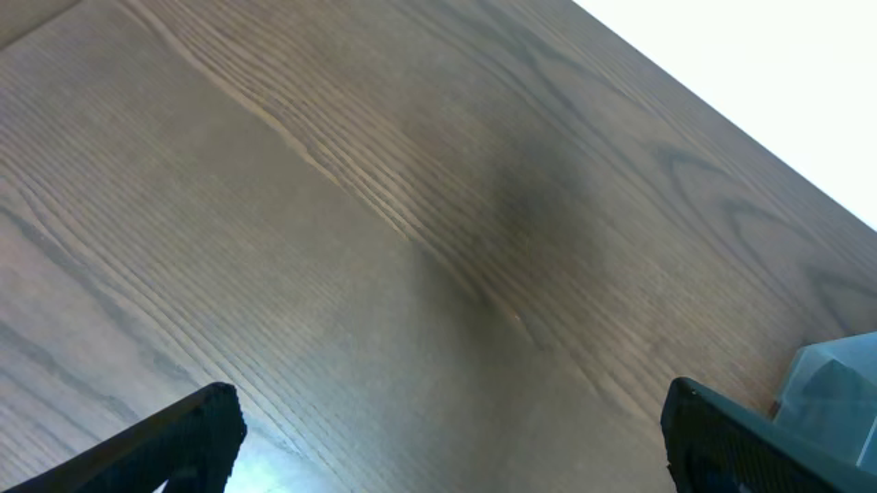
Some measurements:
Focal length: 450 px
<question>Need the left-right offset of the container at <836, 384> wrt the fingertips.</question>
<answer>right: 33.2 cm</answer>
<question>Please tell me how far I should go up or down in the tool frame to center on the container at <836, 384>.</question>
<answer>down: 19.4 cm</answer>
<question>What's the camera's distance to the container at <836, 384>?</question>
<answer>about 36.9 cm</answer>
